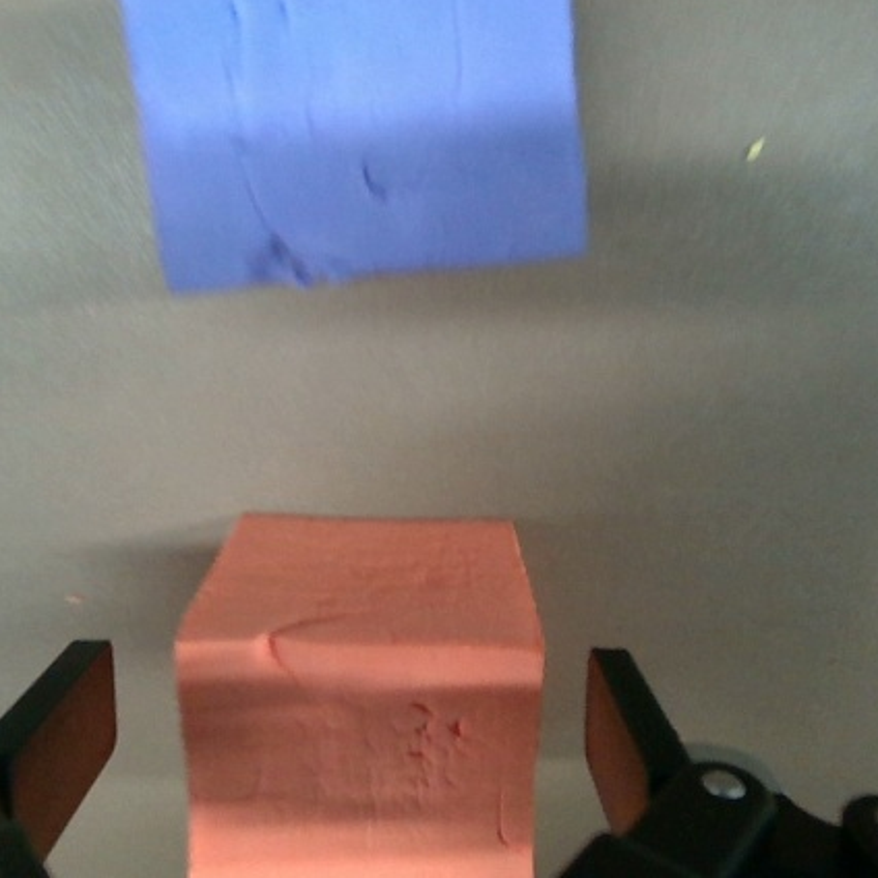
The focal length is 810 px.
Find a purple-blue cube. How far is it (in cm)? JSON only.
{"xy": [353, 81], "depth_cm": 11.1}
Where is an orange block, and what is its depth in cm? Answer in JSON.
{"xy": [353, 692], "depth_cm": 13.2}
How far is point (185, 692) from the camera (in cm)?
13.1
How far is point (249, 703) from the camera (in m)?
0.132
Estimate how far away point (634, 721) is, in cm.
12.3
